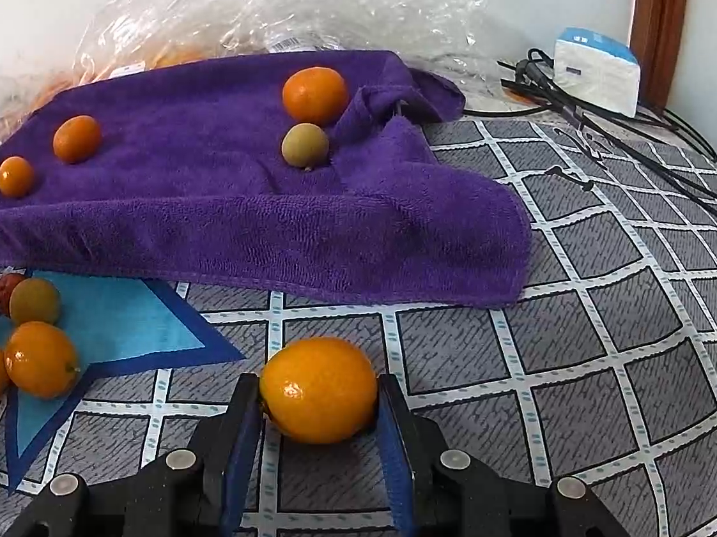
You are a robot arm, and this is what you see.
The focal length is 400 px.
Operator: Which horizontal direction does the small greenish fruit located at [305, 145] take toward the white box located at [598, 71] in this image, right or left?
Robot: Right.
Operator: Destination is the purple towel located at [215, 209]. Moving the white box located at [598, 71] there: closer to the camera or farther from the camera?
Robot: Closer.
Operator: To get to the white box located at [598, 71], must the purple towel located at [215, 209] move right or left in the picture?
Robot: Right.
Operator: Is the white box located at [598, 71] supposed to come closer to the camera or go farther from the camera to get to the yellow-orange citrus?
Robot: Closer.
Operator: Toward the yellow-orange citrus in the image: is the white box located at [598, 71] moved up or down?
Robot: Down.
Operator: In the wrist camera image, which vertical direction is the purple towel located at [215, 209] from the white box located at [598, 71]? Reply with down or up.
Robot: Down.
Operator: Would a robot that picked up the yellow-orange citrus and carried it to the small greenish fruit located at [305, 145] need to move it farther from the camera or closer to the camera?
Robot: Farther.
